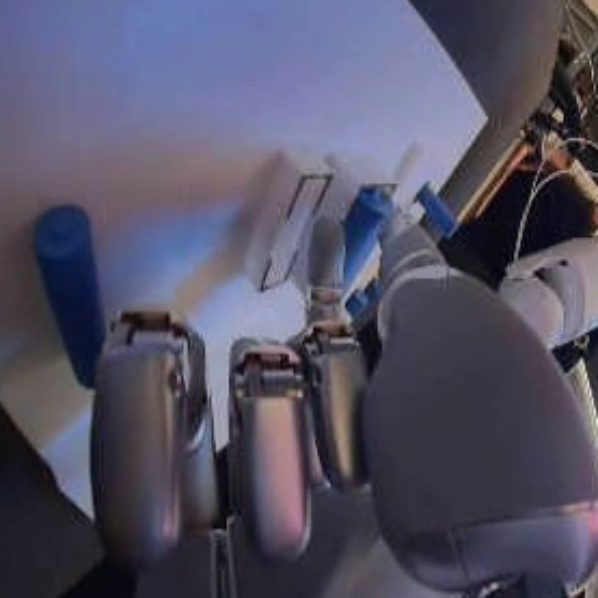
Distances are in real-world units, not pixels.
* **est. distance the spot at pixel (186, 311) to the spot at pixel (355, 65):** 0.109 m
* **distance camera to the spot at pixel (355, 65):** 0.100 m
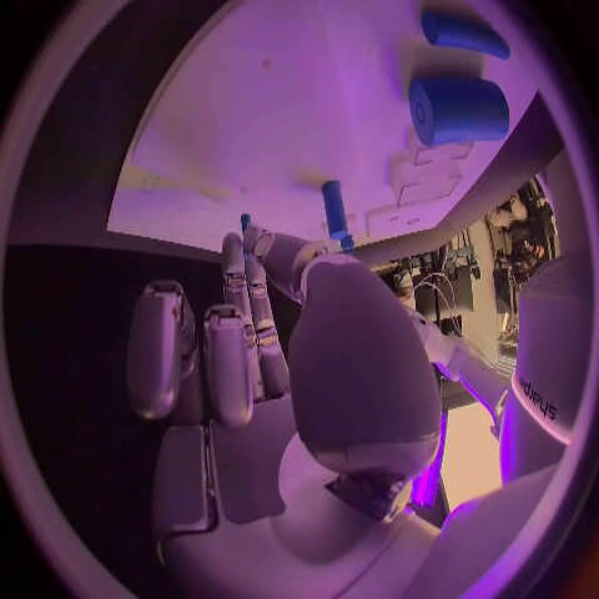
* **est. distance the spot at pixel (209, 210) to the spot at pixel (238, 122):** 0.091 m
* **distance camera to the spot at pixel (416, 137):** 0.087 m
